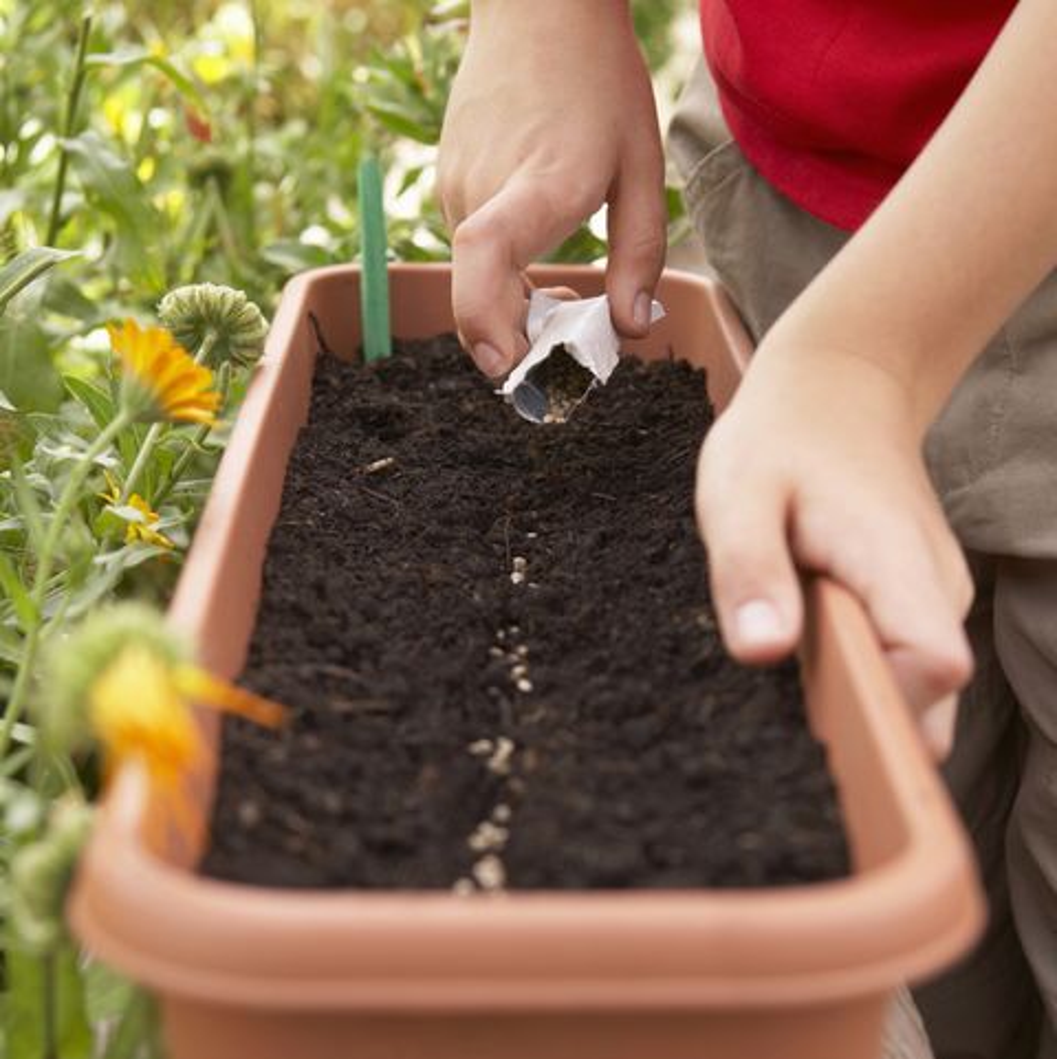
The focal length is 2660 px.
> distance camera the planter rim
60.5 centimetres
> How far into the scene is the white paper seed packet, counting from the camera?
105.7 centimetres
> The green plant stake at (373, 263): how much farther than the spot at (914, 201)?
31.7 centimetres
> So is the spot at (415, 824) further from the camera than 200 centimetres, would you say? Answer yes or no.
No
